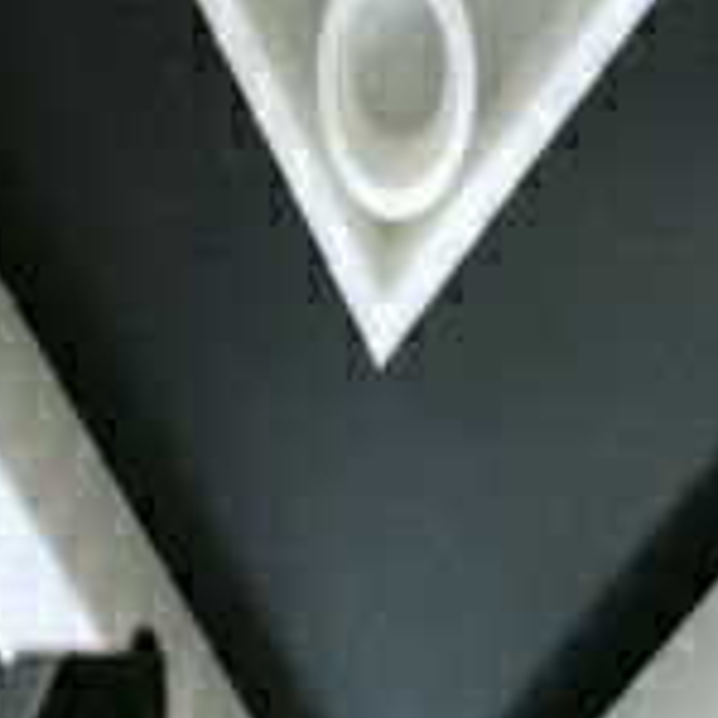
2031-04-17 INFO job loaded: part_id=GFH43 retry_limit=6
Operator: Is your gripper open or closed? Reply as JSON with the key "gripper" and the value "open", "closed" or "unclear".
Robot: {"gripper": "unclear"}
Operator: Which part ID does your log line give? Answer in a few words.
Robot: GFH43
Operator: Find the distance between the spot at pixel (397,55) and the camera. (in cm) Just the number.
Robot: 17.6
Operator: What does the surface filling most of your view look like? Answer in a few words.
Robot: Smooth and dark grey
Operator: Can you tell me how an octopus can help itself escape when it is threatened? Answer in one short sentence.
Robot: An octopus can squirt a cloud of ink to confuse a predator while it escapes.
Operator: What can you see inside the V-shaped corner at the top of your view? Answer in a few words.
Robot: A white oval ring
